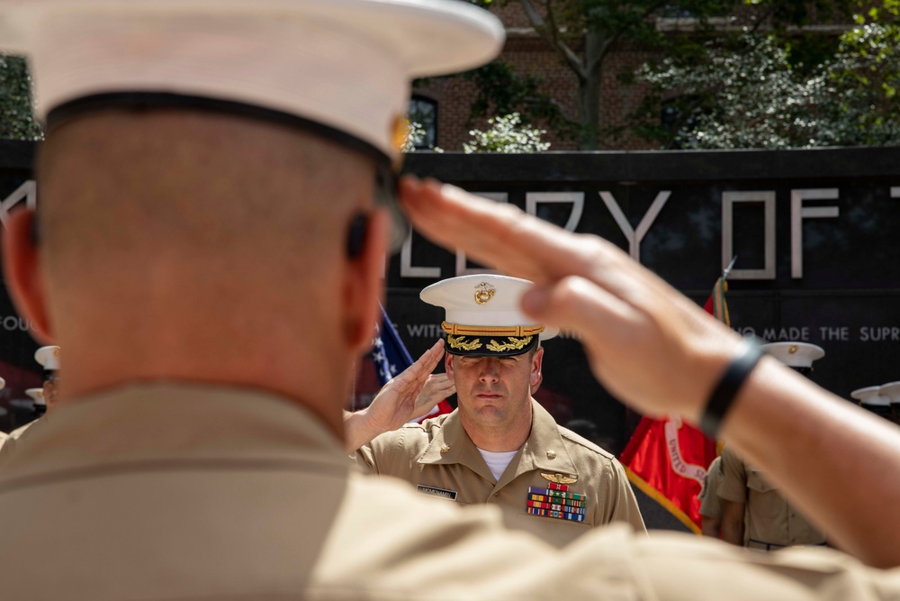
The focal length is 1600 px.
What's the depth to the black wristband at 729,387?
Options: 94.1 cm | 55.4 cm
94.1 cm
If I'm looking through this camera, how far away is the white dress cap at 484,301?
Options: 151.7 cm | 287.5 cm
287.5 cm
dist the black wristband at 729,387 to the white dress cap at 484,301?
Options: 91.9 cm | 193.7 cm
193.7 cm
